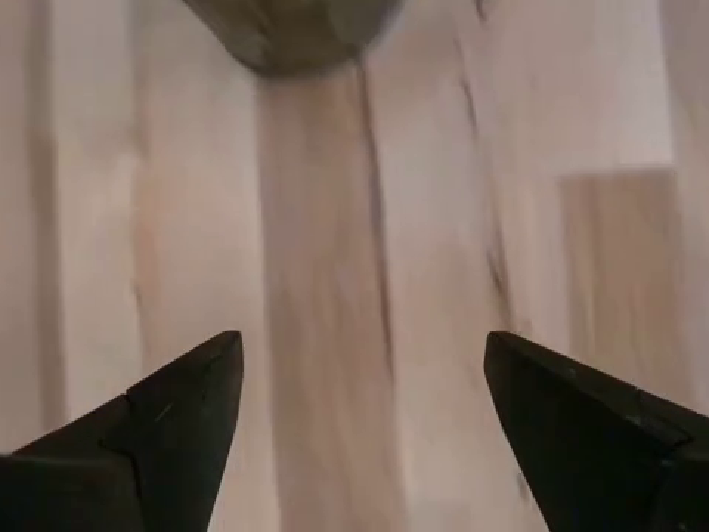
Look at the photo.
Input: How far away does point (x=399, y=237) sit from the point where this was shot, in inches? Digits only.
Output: 7.1
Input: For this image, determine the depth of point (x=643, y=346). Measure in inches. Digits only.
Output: 6.6
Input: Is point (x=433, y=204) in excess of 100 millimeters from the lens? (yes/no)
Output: yes
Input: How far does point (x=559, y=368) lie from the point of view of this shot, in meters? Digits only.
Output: 0.085
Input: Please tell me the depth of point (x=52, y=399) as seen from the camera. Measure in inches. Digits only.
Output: 7.9
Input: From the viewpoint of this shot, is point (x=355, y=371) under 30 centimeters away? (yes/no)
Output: yes
